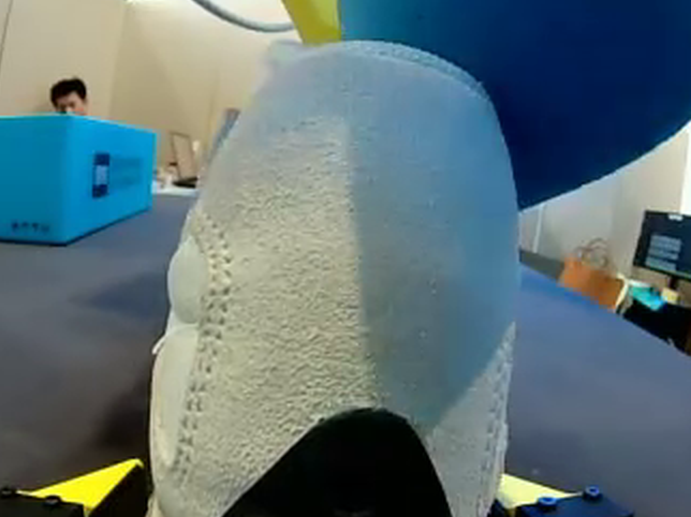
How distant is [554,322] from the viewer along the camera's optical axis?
40.9 cm

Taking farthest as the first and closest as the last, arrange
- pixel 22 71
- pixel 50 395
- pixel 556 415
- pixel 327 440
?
pixel 22 71, pixel 556 415, pixel 50 395, pixel 327 440

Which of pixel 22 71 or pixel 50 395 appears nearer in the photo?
pixel 50 395

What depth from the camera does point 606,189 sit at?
221.3 centimetres

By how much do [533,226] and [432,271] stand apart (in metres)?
2.239

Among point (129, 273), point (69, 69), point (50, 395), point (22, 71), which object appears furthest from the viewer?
point (69, 69)

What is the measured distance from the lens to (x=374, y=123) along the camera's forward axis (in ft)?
0.228

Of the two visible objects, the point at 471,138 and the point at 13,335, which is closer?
the point at 471,138

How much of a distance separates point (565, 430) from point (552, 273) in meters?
1.444

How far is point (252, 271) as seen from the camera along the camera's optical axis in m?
0.068

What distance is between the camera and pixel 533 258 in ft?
5.167

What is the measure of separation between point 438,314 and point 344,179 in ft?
0.084

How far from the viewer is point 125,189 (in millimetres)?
608

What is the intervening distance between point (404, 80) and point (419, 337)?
0.135 feet

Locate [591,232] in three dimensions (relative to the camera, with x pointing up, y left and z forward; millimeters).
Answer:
(164, -1346, 2228)

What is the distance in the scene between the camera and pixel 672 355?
36.1cm

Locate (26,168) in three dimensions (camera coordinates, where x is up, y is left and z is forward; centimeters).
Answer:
(10.5, 33.3, 39.0)

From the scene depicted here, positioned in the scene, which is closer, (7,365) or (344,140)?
(344,140)

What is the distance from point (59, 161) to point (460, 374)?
468 mm

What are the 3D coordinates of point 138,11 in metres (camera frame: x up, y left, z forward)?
(1.561, 1.222, 2.296)

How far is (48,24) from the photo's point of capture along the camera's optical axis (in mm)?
1907

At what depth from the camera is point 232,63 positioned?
7.655ft
